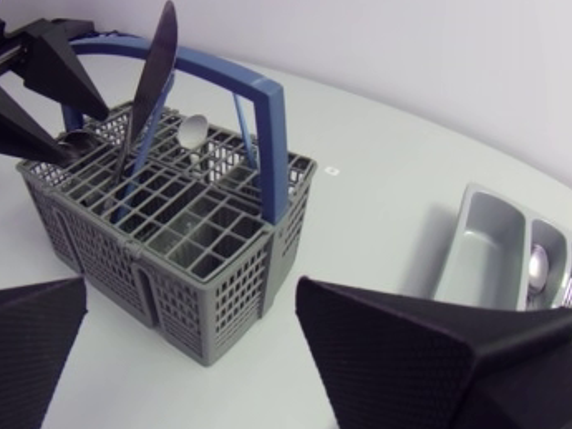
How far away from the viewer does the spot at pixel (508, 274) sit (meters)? approx. 0.354 m
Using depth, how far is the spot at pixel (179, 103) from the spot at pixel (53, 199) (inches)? approx. 16.4 in
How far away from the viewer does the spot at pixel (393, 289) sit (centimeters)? approx. 36.3 cm
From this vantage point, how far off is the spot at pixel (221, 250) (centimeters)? approx. 23.0 cm
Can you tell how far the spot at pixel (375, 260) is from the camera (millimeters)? approx. 390 mm
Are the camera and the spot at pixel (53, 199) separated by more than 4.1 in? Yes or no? yes
